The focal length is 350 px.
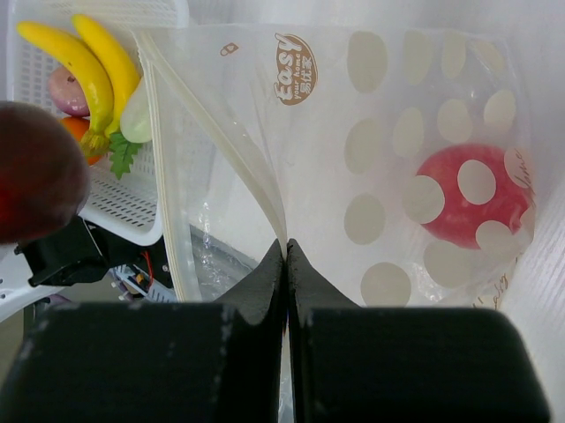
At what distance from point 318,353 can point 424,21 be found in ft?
1.112

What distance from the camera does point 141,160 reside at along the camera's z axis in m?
0.477

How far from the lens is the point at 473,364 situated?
0.090 feet

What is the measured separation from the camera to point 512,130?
27.6 cm

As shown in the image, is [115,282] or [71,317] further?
[115,282]

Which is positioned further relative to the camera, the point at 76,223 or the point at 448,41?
the point at 76,223

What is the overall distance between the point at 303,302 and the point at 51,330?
2.28 inches

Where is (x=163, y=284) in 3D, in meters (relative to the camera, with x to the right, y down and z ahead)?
(-0.168, 0.129, 0.510)

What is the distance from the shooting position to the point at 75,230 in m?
0.439

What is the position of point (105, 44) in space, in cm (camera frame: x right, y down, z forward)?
(-21.4, -19.6, 43.1)

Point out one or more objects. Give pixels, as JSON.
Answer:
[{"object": "red apple", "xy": [459, 199]}, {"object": "bag", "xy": [388, 115]}, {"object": "zipper", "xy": [234, 159]}]

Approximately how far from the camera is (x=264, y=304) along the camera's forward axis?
0.080 m

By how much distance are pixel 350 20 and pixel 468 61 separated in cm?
11.8

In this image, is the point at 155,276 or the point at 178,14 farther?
the point at 155,276

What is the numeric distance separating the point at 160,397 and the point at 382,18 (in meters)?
0.359

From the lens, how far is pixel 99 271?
1.480 ft

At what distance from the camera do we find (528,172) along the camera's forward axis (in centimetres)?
27.2

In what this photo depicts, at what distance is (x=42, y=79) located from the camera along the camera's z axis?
480 mm
